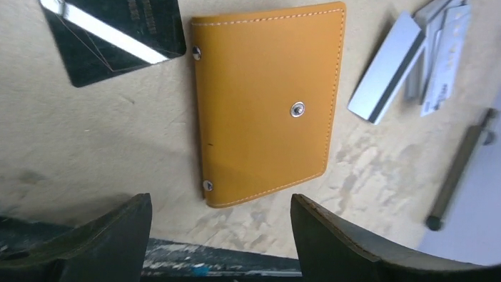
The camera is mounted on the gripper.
the card holder at <267, 53> forward separation from the gripper tips along the tool axis: 4.7 centimetres
the card holder at <267, 53> lateral offset from jaws: Right by 2.1 centimetres
